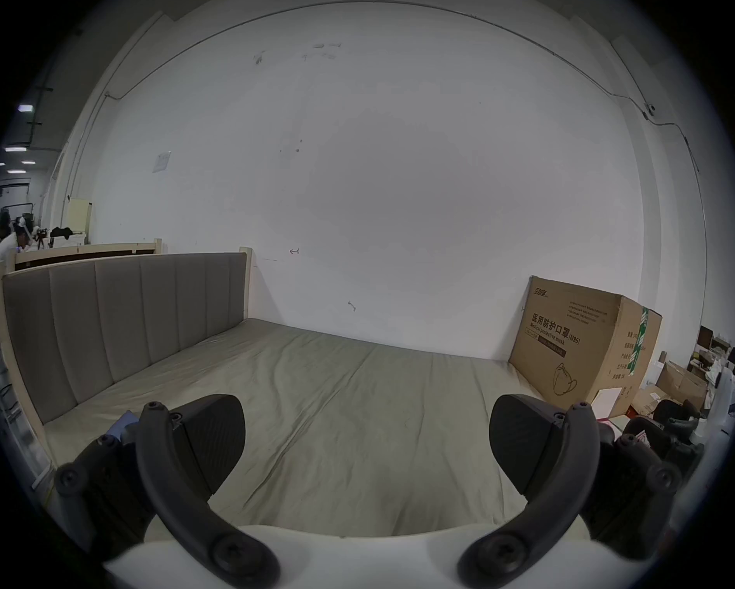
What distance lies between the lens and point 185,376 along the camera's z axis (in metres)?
0.499

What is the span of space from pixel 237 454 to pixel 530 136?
162.1 cm

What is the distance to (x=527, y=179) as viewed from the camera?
0.899 m

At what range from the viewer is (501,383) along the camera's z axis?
0.803 m

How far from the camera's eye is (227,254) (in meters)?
0.885

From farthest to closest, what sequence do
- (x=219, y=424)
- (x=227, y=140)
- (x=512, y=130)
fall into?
(x=227, y=140)
(x=512, y=130)
(x=219, y=424)

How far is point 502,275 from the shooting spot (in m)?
1.006

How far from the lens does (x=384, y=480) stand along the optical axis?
1.124 ft

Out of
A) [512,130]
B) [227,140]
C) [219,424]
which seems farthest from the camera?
[227,140]

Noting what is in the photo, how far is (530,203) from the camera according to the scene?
0.922 metres

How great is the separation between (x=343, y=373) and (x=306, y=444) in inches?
14.13

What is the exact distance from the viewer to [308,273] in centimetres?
108.0

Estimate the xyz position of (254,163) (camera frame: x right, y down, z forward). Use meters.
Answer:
(-0.637, -0.737, 0.999)

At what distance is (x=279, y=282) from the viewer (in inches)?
43.25

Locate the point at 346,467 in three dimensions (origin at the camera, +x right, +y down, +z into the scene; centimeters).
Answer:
(-4.3, 36.0, 36.7)

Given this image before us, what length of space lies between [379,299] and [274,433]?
0.771m

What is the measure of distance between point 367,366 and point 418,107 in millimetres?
1309

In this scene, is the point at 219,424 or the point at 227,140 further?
the point at 227,140

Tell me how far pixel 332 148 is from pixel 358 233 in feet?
1.577

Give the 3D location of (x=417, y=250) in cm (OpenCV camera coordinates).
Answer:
(23.7, -21.1, 102.2)

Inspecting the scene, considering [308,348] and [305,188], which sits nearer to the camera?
[308,348]

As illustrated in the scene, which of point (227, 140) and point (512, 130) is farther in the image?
point (227, 140)

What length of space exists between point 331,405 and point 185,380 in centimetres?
45.6
